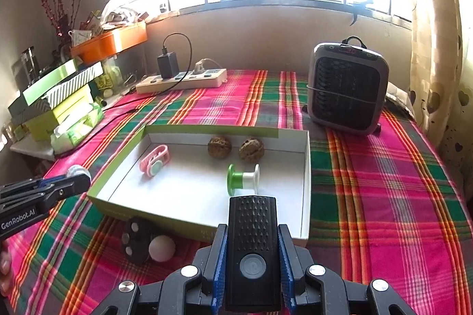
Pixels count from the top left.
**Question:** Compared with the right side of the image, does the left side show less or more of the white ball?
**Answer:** more

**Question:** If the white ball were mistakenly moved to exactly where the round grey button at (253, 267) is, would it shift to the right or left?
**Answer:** right

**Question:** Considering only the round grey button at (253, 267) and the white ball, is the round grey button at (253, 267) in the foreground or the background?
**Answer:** the foreground

